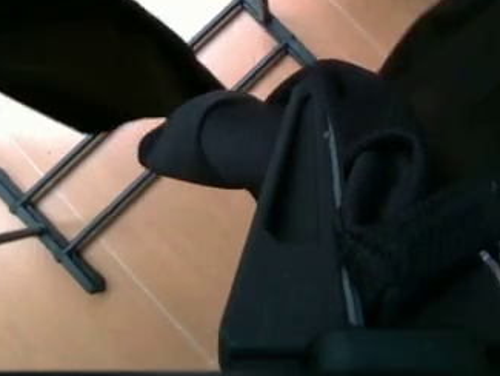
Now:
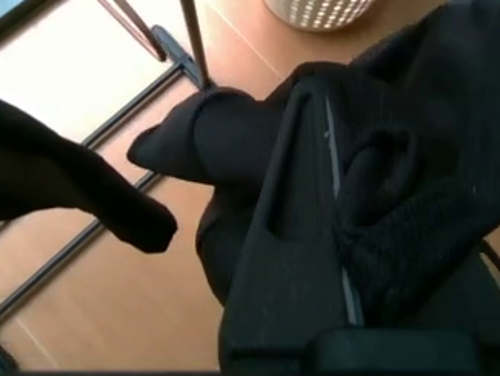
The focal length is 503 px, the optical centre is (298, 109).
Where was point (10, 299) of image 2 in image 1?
[93, 223]
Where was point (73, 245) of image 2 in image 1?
[145, 176]
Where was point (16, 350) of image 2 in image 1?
[103, 268]
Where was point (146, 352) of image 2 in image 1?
[219, 272]
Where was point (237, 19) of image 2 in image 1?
out of view
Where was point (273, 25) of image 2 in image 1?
out of view
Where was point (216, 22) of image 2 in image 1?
out of view
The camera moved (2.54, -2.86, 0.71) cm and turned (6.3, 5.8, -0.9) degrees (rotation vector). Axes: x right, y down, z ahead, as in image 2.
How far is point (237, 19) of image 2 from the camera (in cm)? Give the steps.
Same point in image 1: out of view, so can't triangulate
Depth by eye ≈ 132.4 cm
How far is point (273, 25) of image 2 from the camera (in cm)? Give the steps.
Same point in image 1: out of view, so can't triangulate
Depth by eye ≈ 133.5 cm
